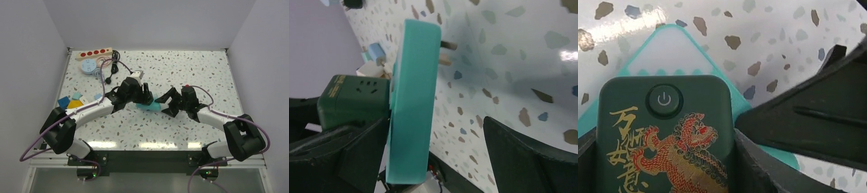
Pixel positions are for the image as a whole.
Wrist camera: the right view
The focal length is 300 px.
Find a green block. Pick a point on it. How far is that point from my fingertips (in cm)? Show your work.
Where the fingertips would meet: pixel (666, 135), depth ≈ 14.8 cm
Green block: pixel (663, 144), depth ≈ 11.4 cm
Ahead = object depth - fingertip depth = 11.4 - 14.8 = -3.4 cm
Right of the fingertips ≈ 0.1 cm
Down from the fingertips ≈ -0.2 cm
Straight-line distance = sqrt(ahead^2 + right^2 + down^2) = sqrt((-3.4)^2 + 0.1^2 + (-0.2)^2) = 3.4 cm
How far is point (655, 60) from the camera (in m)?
0.197
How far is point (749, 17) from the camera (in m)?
0.319
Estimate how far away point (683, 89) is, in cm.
12.2
